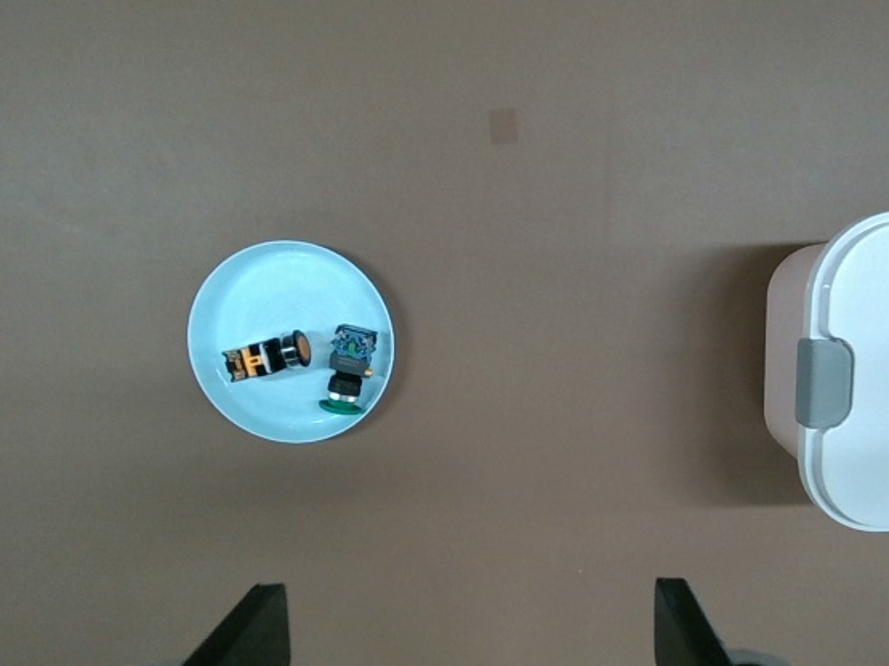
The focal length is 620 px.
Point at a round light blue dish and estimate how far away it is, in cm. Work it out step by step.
Position in the image: (276, 287)
Edge pixels: (245, 250), (337, 434)
Size in the image = sqrt((337 - 245)^2 + (434 - 250)^2) = 206 px
True size: about 18.4 cm
Distance from the camera = focal length * true size / size in the image = 620 * 18.4 / 206 = 55.4 cm
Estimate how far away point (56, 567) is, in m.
0.605
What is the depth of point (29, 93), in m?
0.536
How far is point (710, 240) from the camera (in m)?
0.570
